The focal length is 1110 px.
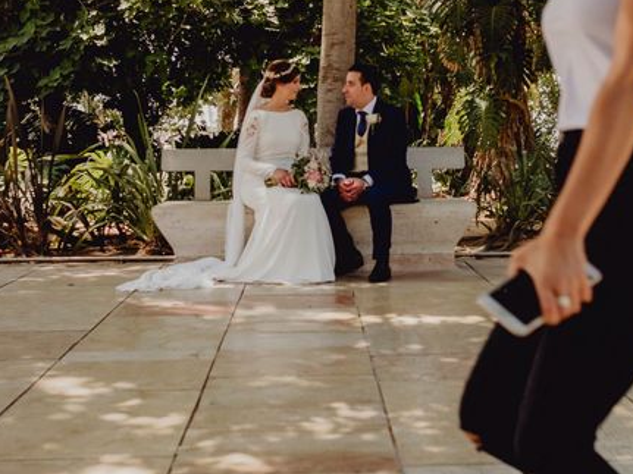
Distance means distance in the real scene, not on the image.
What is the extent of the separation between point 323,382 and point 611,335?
3.64 metres

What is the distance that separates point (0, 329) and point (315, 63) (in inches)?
244

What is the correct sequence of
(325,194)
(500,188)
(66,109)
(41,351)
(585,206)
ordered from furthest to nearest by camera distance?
(66,109) → (500,188) → (325,194) → (41,351) → (585,206)

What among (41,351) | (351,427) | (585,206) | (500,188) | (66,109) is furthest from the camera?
(66,109)

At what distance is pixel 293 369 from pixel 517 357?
3770mm

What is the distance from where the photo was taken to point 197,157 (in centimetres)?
1051

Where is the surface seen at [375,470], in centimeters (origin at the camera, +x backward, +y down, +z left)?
(-422, 88, -22)

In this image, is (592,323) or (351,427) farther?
(351,427)

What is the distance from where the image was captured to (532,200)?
1131cm

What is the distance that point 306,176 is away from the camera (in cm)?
967

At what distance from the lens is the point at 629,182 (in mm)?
2077

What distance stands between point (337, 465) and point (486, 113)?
8.21m

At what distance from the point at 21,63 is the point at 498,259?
19.2 ft

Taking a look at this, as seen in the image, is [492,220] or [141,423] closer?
[141,423]

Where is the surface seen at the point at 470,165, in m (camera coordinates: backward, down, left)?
(-14.95, -0.97, -2.08)

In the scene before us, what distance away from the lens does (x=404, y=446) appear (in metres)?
4.52

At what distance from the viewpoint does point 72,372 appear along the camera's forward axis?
19.6ft

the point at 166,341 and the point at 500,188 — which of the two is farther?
the point at 500,188

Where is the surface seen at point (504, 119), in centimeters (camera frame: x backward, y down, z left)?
(-1261, -134, -214)

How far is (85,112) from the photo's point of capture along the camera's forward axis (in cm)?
1505

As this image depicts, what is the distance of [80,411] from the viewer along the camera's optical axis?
5156 millimetres

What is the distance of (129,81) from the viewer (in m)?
12.9

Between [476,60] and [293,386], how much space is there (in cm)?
803
